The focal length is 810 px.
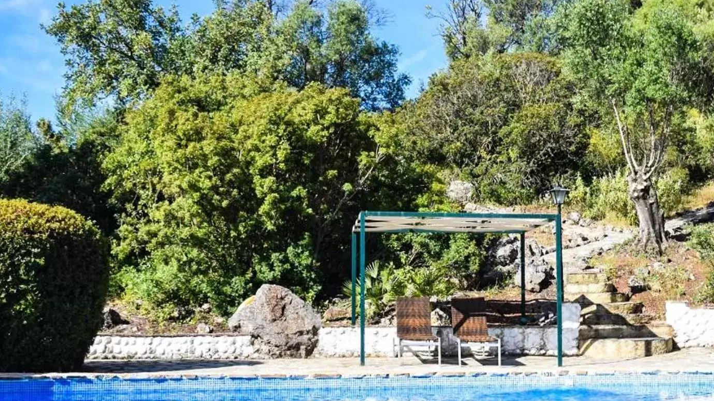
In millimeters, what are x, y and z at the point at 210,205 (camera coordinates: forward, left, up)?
(15743, 2776, -89)

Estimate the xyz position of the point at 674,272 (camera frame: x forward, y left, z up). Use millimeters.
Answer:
(16688, -6747, -1539)

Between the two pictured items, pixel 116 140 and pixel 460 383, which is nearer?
pixel 460 383

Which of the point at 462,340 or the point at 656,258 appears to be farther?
the point at 656,258

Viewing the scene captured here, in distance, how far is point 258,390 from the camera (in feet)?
35.9

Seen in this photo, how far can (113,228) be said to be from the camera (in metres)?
21.5

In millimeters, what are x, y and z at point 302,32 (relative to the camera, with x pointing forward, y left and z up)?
(30916, 2040, 6413)

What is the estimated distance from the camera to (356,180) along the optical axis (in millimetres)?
16961

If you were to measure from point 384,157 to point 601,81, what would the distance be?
5.84 meters

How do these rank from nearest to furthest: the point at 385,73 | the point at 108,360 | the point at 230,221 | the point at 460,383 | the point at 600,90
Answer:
the point at 460,383, the point at 108,360, the point at 230,221, the point at 600,90, the point at 385,73

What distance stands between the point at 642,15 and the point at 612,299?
19.4m

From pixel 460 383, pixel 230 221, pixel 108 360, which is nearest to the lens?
pixel 460 383

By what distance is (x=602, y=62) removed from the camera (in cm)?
1866

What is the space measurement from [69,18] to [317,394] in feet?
62.9

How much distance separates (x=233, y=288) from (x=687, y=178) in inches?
594

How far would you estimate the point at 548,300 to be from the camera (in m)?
15.0

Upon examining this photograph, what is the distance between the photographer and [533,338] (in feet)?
43.9

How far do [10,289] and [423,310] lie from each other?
5656 mm

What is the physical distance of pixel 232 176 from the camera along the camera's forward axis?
15.6 meters

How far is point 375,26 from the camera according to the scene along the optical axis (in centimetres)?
3399

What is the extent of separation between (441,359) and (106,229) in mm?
11655

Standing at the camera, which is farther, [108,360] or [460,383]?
[108,360]

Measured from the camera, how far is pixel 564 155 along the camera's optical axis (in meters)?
26.0
